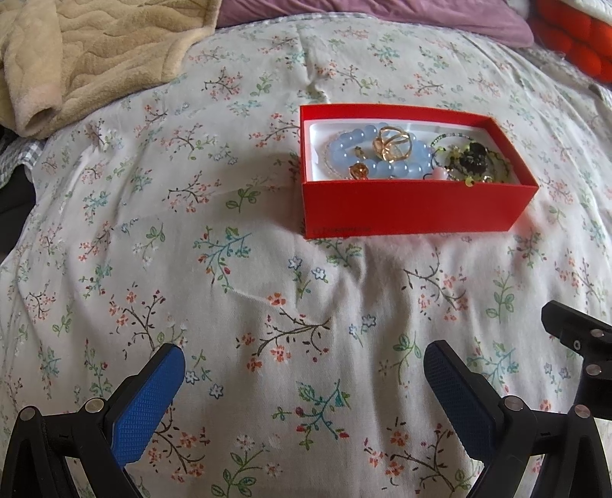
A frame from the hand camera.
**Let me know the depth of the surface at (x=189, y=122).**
11.2 inches

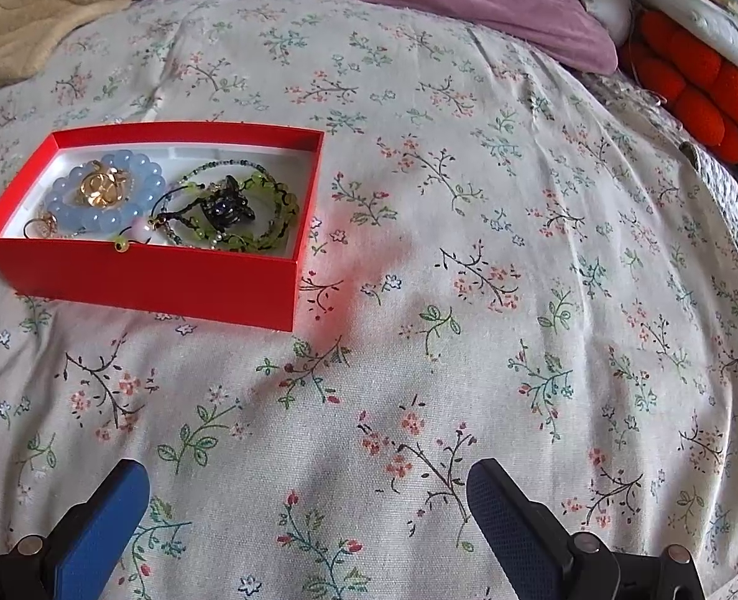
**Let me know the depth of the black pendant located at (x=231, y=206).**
6.5 inches

